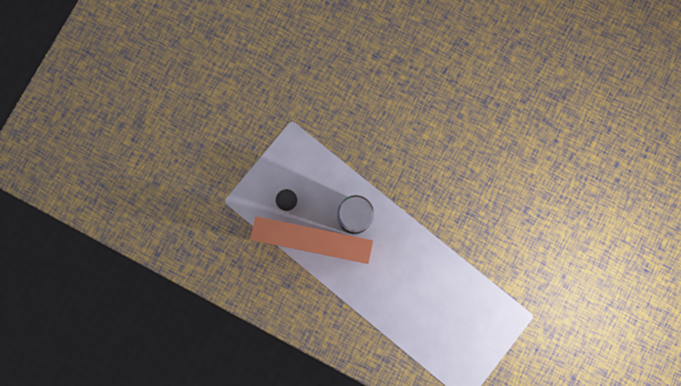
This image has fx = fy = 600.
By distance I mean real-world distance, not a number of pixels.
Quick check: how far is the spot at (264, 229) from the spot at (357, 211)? 17.1 cm
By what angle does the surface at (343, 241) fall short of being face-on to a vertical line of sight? 0 deg
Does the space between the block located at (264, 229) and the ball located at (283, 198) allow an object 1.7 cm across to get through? Yes
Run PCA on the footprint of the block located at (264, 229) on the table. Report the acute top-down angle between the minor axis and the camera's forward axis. 12 deg
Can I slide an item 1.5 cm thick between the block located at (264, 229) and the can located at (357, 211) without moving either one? No
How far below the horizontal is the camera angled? 84 deg
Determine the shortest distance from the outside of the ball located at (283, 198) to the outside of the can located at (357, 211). 8.2 cm
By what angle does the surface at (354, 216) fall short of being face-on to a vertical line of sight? 0 deg
